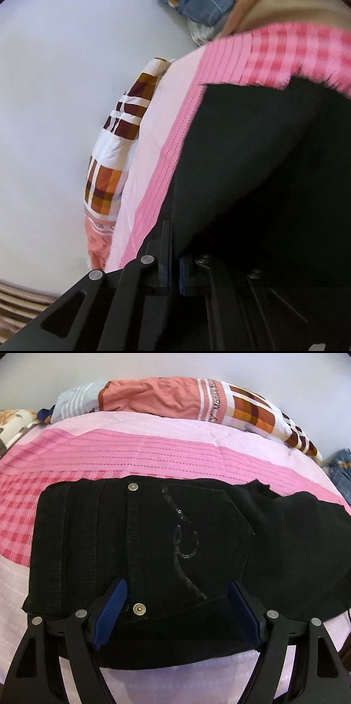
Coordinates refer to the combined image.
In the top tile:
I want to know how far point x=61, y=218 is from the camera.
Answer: Approximately 63.0 cm
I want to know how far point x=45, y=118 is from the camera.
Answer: Approximately 44.0 cm
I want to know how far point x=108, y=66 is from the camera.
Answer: Approximately 45.3 cm
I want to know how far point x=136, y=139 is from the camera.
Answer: Approximately 48.5 cm
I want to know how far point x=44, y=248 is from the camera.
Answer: Approximately 64.9 cm
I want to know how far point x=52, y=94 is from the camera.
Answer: Approximately 41.6 cm
